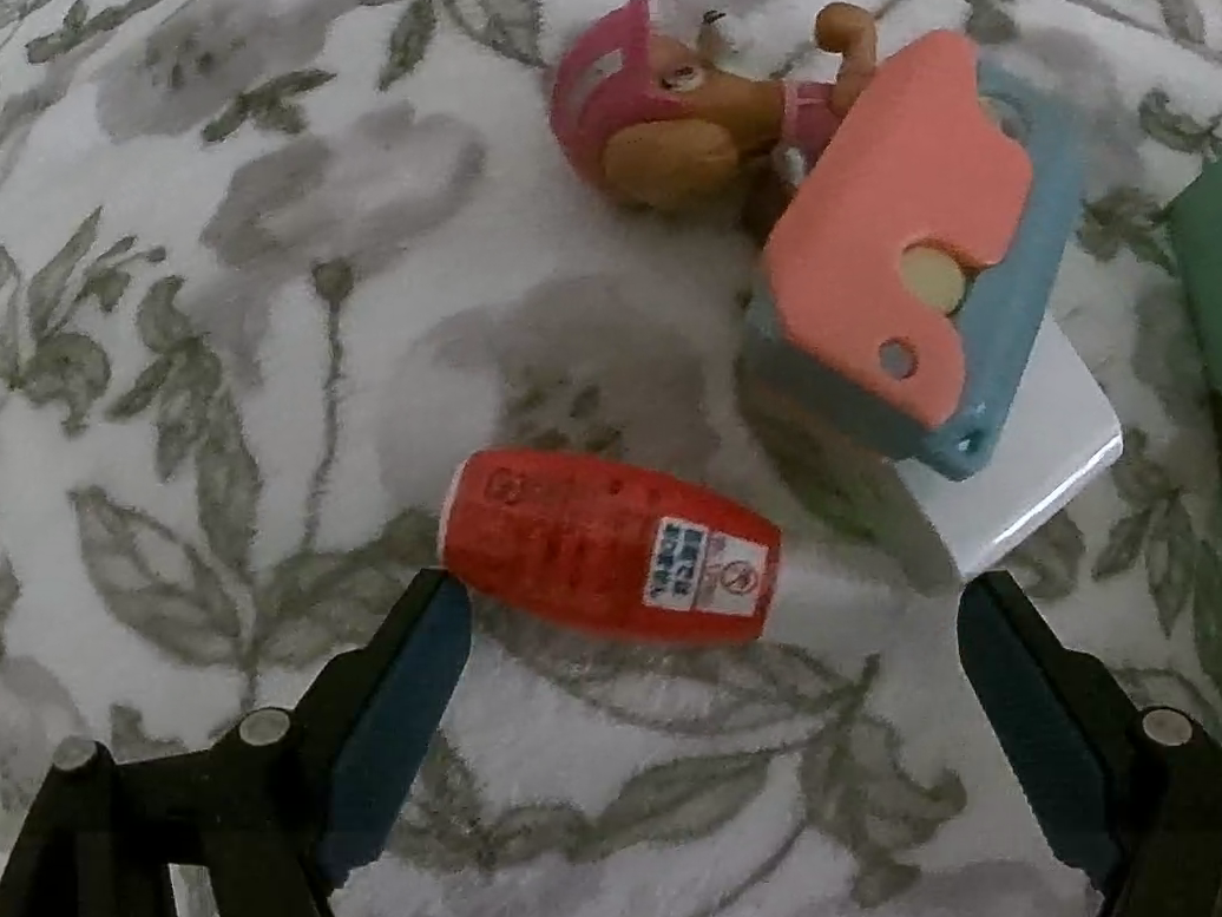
Which vertical rule-of-thirds line is the white card @ column 1032, row 457 nearer to: left or right?
A: right
B: left
A: right

If I exchange the positions of the white card @ column 1032, row 457 and the red tube, which way does the red tube travel in this photo, right or left?
A: right
B: left
A: right

